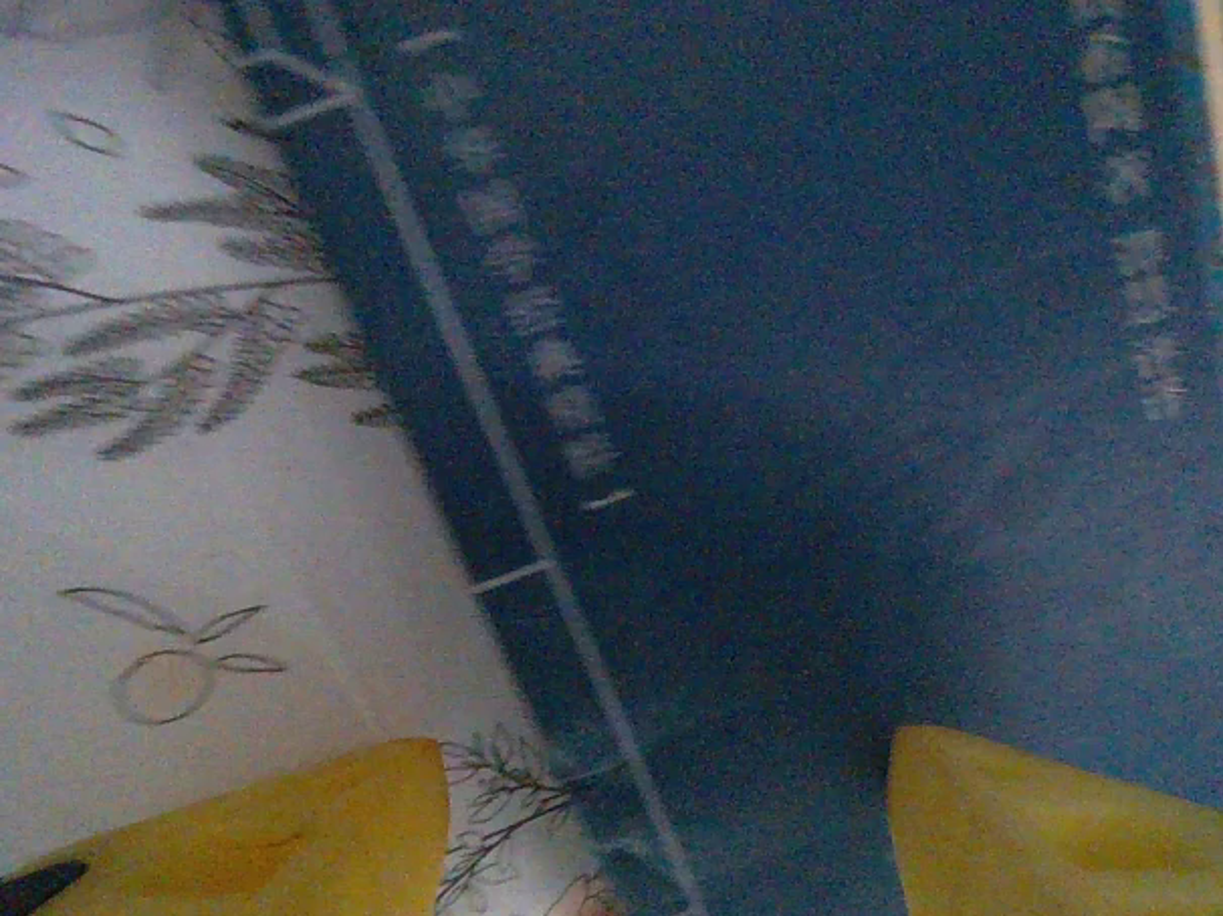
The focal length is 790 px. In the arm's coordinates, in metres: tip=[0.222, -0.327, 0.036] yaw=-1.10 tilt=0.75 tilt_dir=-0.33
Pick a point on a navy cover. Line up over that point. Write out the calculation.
Navy cover: at (850, 402)
Spot straight below the gripper: (654, 766)
Gap right in the image ≈ 0.014 m
Gap up in the image ≈ 0.043 m
Image right, in the arm's axes = (cos(yaw), sin(yaw)) = (cos(-1.10), sin(-1.10)) = (0.454, -0.891)
Image up, in the arm's axes = (-sin(yaw), cos(yaw)) = (0.891, 0.454)
Move = gap right * image right + gap up * image up = 0.014 * (0.454, -0.891) + 0.043 * (0.891, 0.454) = (0.045, 0.007) m
Target = tip + move = (0.222, -0.327) + (0.045, 0.007) = (0.267, -0.320) m
Distance to move = sqrt(0.045^2 + 0.007^2) = 0.046 m
Lined up already (within 0.02 m)? 0.046 >= 0.02, so no
